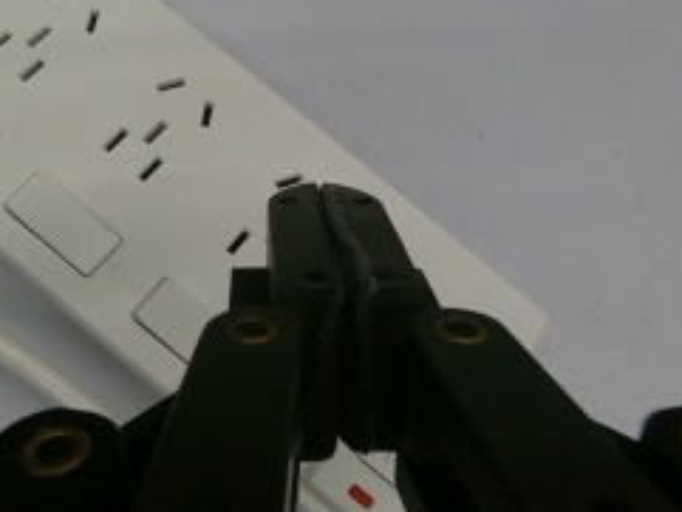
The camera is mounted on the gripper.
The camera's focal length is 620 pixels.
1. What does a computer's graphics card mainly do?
It processes and renders images for display on a screen.
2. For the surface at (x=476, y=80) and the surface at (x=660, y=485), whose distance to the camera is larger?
The surface at (x=476, y=80).
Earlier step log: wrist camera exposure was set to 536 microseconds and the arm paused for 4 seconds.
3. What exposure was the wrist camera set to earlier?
536 microseconds
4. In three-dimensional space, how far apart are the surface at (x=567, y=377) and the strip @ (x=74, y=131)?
Approx. 16.9 centimetres.
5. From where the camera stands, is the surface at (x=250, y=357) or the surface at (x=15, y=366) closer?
The surface at (x=250, y=357).
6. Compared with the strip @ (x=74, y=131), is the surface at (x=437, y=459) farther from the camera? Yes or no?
No.
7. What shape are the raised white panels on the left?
Rectangular with rounded corners
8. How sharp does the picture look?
Rather soft and grainy
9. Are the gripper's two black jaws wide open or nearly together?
The two jaws are nearly together, with only a narrow gap between them.
